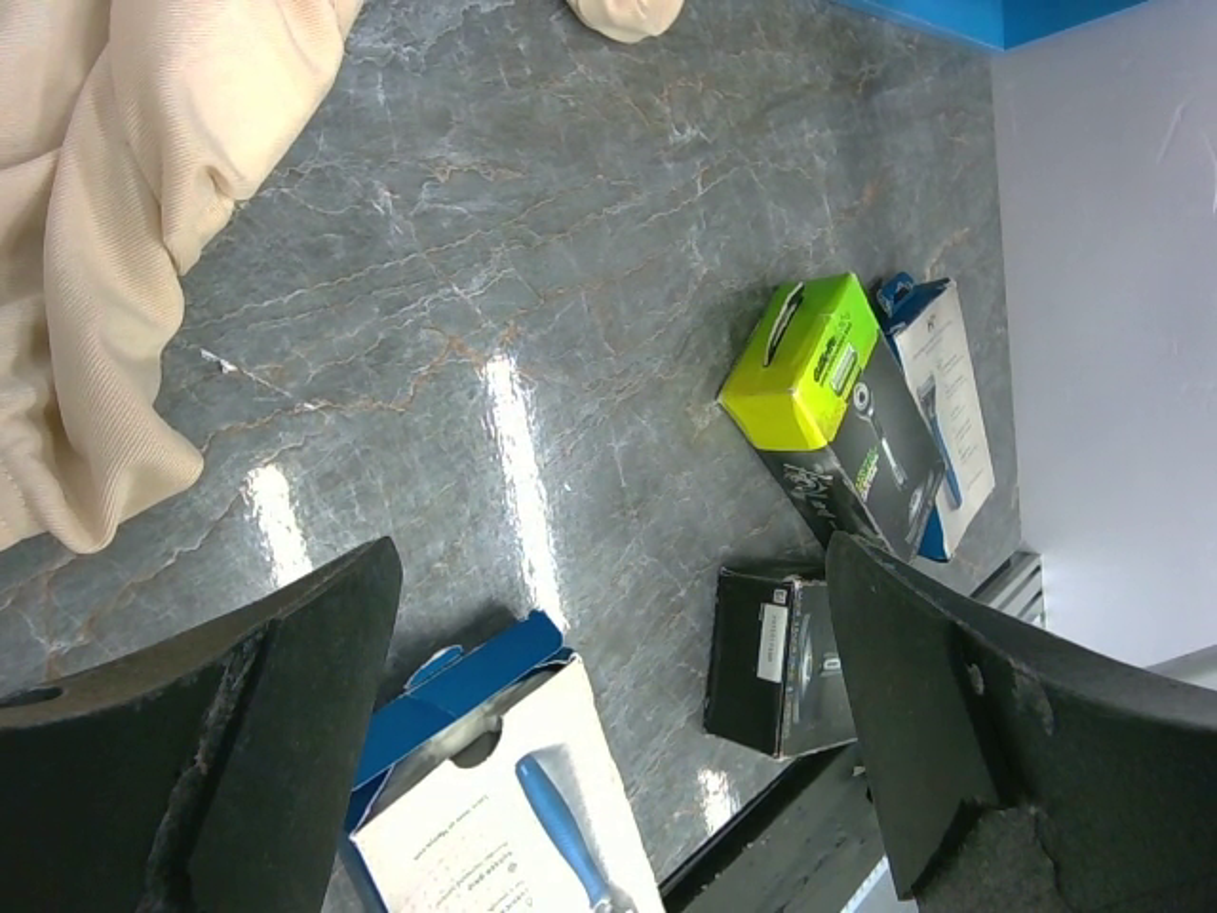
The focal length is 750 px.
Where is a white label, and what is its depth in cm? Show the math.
Position in the image: (771, 657)
Endpoints: (769, 679), (775, 605)
Apparent size = √((775 − 769)² + (679 − 605)²) = 74 px
Physical size ≈ 4.0 cm
Depth = focal length × physical size ÷ apparent size = 750 × 4.0 ÷ 74 = 40.5 cm
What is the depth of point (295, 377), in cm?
26.9
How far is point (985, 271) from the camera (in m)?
0.711
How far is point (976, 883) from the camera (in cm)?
8.7
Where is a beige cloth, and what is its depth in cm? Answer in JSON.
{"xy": [149, 113], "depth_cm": 20.3}
